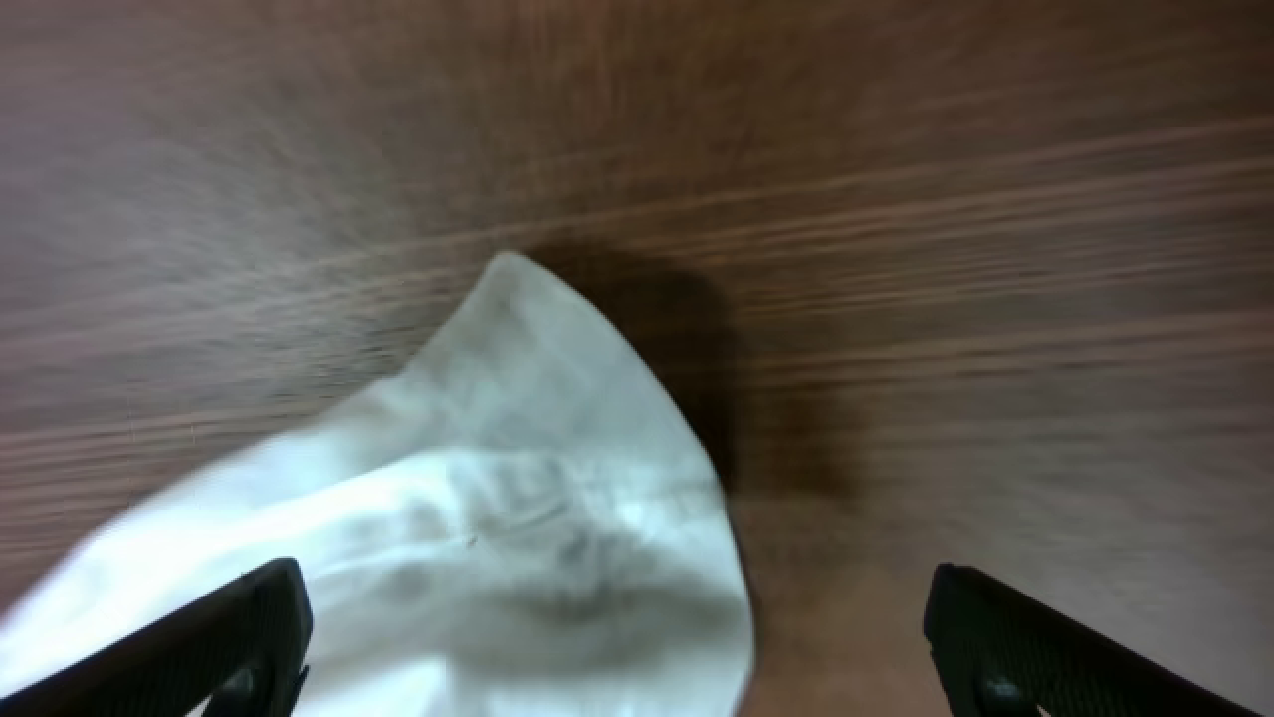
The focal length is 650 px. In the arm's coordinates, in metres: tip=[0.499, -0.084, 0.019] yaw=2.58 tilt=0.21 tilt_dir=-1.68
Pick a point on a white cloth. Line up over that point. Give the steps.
White cloth: pixel (488, 504)
Going straight down, the gripper lands at: (642, 519)
Offset right in the image ~ -0.029 m
Offset up in the image ~ 0.001 m
Image right, in the arm's axes = (cos(yaw), sin(yaw)) = (cos(2.58), sin(2.58)) = (-0.846, 0.533)
Image up, in the arm's axes = (-sin(yaw), cos(yaw)) = (-0.533, -0.846)
Move = offset right * image right + offset up * image up = -0.029 * (-0.846, 0.533) + 0.001 * (-0.533, -0.846) = (0.024, -0.016) m
Goal = tip + move = (0.499, -0.084) + (0.024, -0.016) = (0.523, -0.100) m
Distance to move = sqrt(0.024**2 + (-0.016)**2) = 0.029 m
Lined up to begin with (within 0.02 m)? 0.029 >= 0.02, so no
